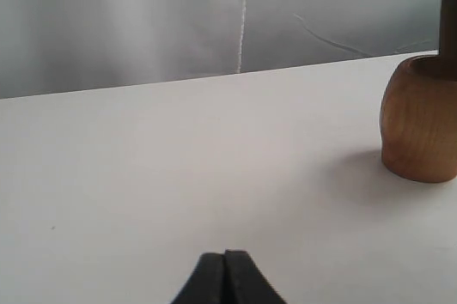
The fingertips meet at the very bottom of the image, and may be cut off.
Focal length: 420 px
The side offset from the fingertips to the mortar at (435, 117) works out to 176 millimeters to the right.
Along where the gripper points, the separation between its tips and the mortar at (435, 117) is 248 millimeters.
